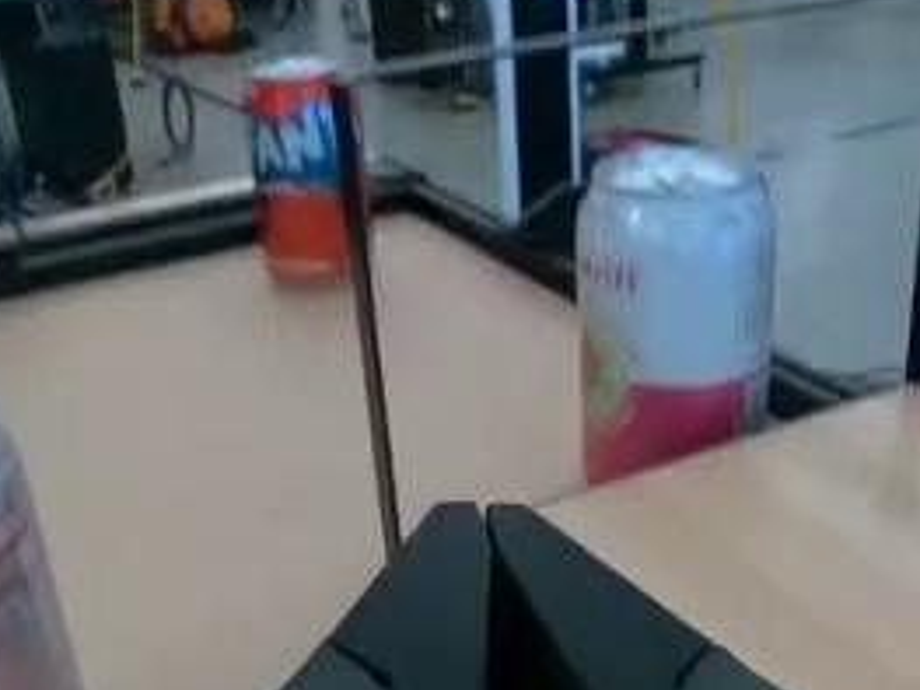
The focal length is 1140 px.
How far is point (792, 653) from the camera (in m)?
0.270
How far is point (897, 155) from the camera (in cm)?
366.5
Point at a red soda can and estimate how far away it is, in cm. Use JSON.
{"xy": [288, 85], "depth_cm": 62.0}
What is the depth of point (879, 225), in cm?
309.2
